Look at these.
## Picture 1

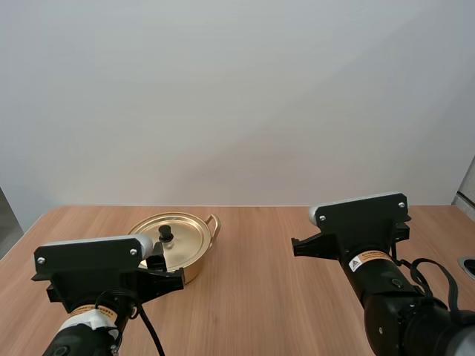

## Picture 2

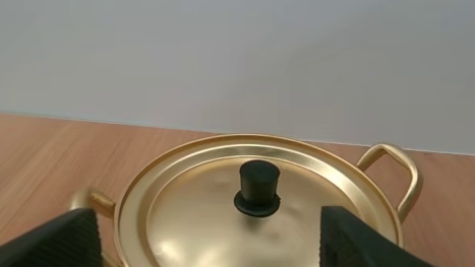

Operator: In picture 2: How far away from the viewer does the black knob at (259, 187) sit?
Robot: ~9 in
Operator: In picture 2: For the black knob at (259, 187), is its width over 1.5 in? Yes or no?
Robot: no
